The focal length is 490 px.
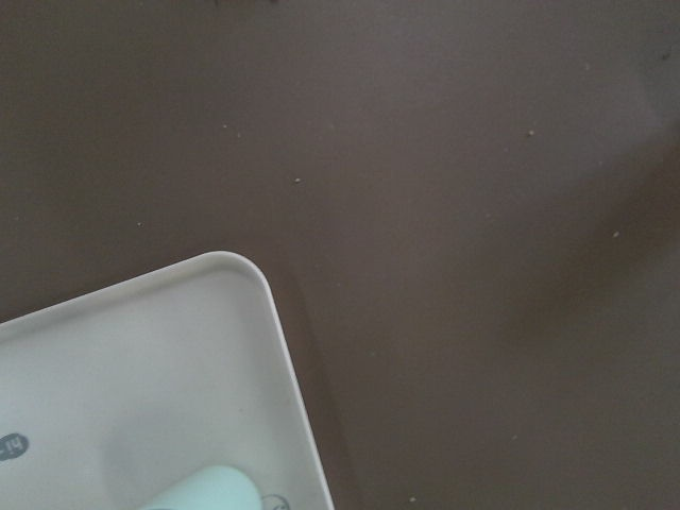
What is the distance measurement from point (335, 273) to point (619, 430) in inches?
7.80

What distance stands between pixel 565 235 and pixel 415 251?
0.093 metres

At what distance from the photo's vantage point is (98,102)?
34.2cm

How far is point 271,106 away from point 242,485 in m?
0.244

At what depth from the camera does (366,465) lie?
30.9 cm

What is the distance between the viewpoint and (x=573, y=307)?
30.4 centimetres

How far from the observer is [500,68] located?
12.47 inches

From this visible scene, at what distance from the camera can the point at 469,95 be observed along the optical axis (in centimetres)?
31.8

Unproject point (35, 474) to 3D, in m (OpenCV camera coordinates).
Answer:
(-0.206, 0.149, 0.329)

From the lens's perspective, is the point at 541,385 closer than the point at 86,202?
Yes

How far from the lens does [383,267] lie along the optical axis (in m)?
0.316

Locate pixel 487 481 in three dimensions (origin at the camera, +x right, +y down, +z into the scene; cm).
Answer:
(9.0, 14.1, 30.2)

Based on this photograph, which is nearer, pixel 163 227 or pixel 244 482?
pixel 244 482

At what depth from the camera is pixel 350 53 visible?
0.327 m

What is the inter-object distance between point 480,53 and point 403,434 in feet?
0.816

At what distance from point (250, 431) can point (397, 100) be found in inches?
9.30

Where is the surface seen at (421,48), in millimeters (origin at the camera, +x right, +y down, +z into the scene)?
(52, -135, 322)

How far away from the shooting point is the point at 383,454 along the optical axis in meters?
0.309

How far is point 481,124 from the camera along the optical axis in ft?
1.036

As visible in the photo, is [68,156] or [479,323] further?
[68,156]

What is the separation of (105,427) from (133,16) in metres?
0.283
